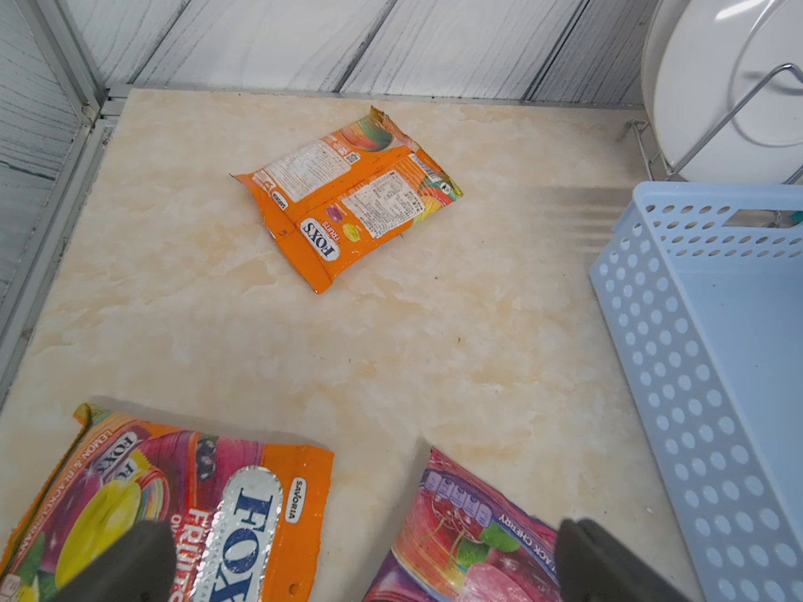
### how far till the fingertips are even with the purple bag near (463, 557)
About 8.1cm.

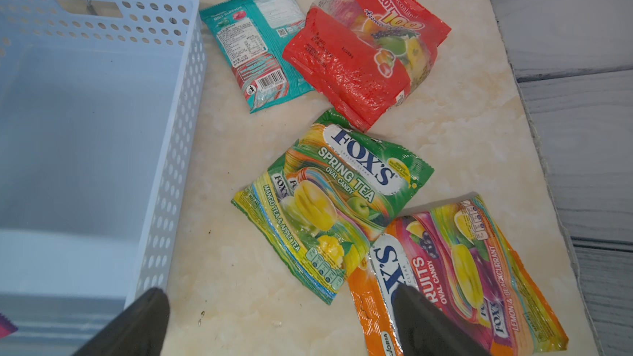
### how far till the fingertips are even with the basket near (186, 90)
About 17.0cm.

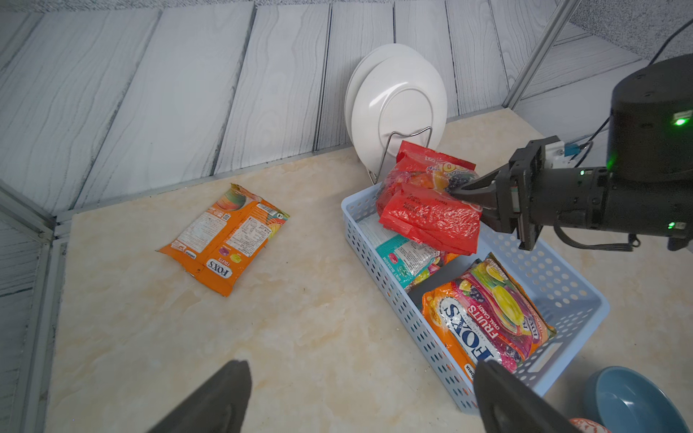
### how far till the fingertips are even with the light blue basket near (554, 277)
About 24.6cm.

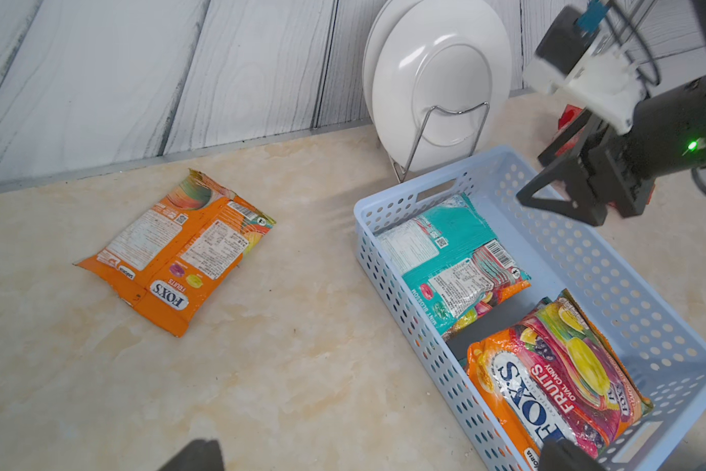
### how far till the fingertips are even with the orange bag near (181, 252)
About 27.5cm.

